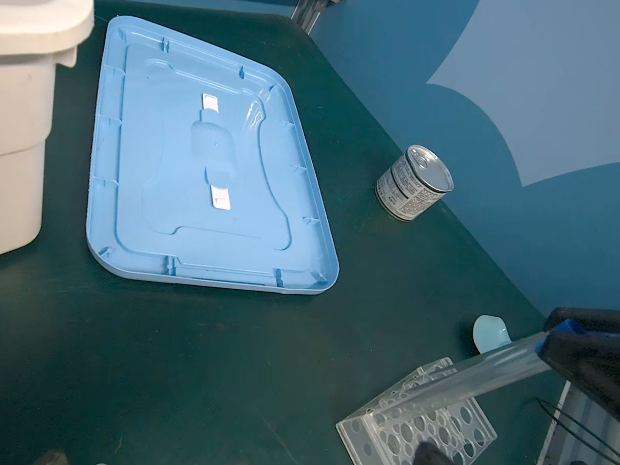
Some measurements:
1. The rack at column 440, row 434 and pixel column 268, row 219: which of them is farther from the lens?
Pixel column 268, row 219
